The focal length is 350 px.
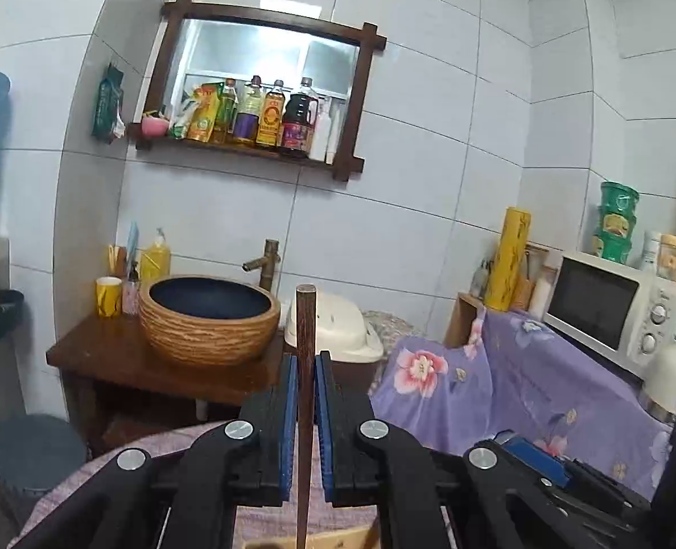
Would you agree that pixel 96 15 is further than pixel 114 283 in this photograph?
No

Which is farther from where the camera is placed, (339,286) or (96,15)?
(339,286)

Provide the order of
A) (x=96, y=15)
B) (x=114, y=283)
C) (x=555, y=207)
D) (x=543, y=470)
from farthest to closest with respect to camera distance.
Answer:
(x=555, y=207)
(x=114, y=283)
(x=96, y=15)
(x=543, y=470)

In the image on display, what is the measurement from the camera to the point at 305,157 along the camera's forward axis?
0.997m

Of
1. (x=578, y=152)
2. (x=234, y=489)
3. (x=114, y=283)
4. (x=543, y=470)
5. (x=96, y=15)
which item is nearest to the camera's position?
(x=234, y=489)

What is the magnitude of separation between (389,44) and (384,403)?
116.2 cm

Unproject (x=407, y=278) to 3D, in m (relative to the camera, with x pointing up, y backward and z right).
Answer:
(-0.016, -1.267, 0.254)

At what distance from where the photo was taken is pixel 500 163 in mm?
1240

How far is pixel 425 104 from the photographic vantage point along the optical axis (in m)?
1.124

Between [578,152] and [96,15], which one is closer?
[96,15]

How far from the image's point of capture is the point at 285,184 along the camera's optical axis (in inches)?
43.24

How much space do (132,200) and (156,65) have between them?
46.8cm

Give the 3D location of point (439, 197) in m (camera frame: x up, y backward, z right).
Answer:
(0.279, -1.219, 0.372)

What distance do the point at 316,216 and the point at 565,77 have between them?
3.740ft

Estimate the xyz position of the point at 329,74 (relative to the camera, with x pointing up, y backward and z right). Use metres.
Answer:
(0.666, -1.029, -0.017)

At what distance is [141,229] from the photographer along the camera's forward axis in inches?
40.29

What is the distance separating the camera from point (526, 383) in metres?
0.871

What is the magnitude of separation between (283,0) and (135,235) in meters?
0.973

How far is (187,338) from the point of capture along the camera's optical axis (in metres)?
0.711

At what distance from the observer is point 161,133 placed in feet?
2.918

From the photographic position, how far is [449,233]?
4.137 ft

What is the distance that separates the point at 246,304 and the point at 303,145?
498 millimetres

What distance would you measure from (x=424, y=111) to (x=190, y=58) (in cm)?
83.5
